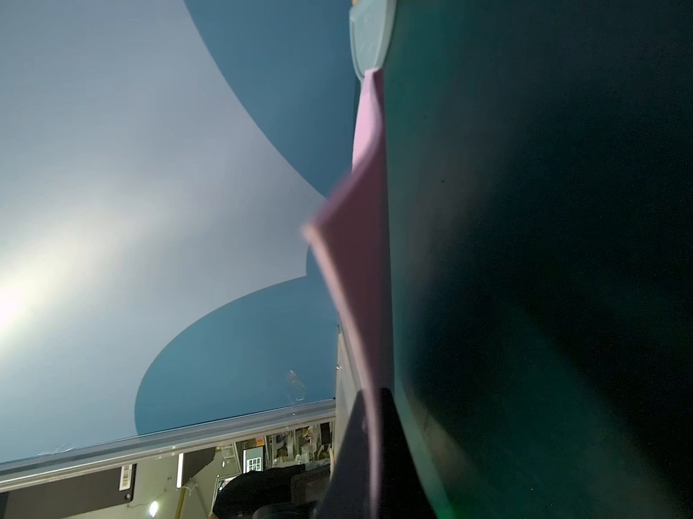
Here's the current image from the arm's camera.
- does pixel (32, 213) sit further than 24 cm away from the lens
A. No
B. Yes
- B
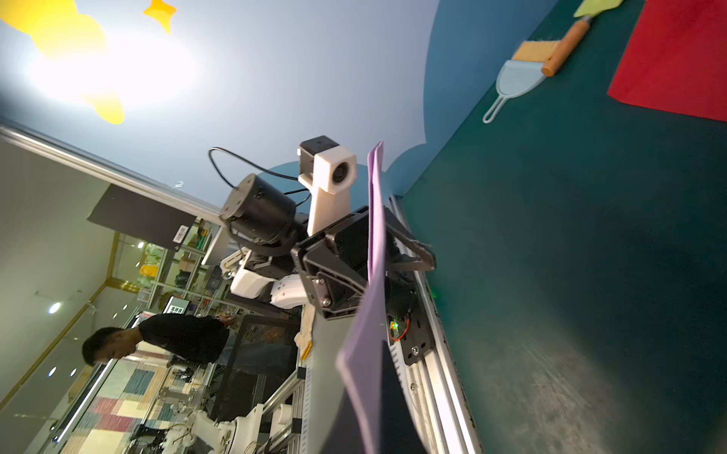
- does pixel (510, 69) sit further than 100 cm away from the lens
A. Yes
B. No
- B
